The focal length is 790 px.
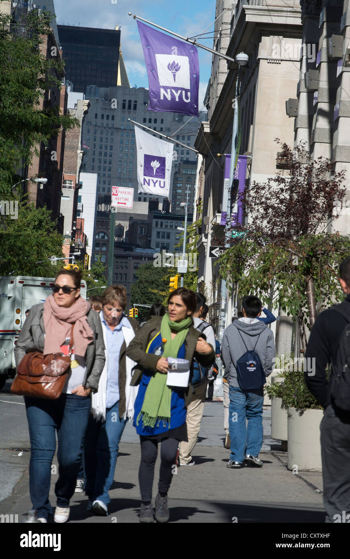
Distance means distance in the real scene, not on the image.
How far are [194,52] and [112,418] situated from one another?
21.0m

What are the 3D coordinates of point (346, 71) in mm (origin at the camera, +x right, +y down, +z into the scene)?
(3625, -4390, 16703)

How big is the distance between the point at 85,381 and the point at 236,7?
3917cm

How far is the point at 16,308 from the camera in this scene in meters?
22.0

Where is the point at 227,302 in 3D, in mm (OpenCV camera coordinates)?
(1767, 773, 26406)

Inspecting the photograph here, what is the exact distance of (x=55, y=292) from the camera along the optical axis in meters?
5.82

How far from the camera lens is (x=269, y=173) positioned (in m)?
30.4

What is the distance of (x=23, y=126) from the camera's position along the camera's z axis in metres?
20.6

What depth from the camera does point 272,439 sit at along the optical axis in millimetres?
13562

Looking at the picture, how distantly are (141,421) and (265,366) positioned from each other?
391 cm

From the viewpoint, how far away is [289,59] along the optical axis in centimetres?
3055

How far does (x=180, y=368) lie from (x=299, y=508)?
2022 mm

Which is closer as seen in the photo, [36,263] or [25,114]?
[25,114]

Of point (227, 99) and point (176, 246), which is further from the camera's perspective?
point (176, 246)

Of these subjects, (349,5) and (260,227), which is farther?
(349,5)

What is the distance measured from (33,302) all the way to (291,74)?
574 inches

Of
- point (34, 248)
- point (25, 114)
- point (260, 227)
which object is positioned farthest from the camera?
point (34, 248)

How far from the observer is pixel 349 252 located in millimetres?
9984

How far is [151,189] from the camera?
35.8 meters

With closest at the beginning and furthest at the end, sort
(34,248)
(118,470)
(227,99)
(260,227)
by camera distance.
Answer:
(118,470) < (260,227) < (34,248) < (227,99)

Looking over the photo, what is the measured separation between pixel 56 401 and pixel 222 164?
143ft

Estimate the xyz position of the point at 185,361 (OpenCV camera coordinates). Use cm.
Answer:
(8, 64, 614)

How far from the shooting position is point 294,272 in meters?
10.2
